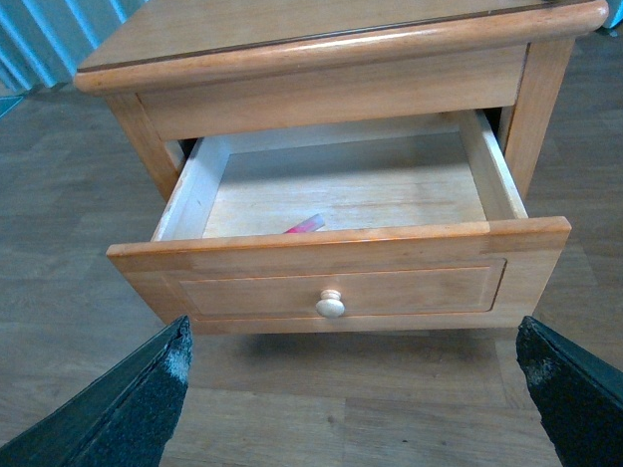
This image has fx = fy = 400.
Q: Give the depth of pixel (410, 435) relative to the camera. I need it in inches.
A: 22.2 in
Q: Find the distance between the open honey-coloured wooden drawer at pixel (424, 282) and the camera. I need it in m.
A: 0.331 m
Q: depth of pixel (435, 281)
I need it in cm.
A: 32.9 cm
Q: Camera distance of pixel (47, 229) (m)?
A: 1.027 m
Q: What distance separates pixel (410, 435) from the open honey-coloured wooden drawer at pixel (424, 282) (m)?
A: 0.345 m
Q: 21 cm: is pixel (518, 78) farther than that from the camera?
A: yes
